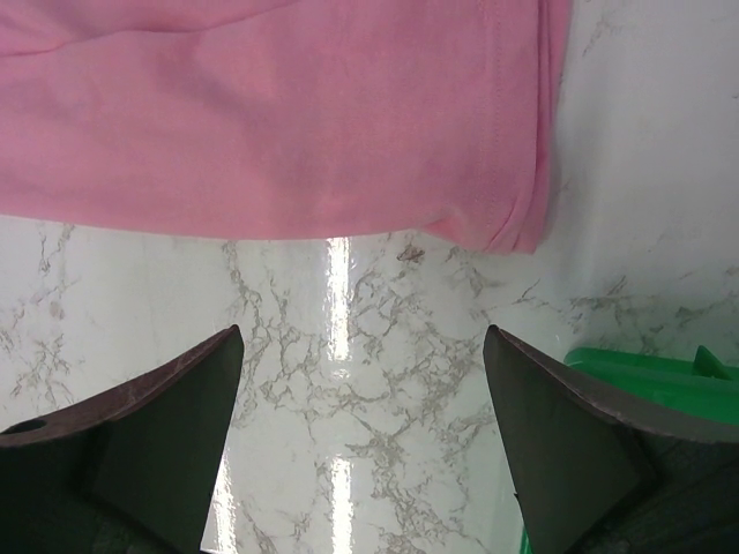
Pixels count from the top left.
How far the fingers are from the cloth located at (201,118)? In meters, please. Number only. 0.159
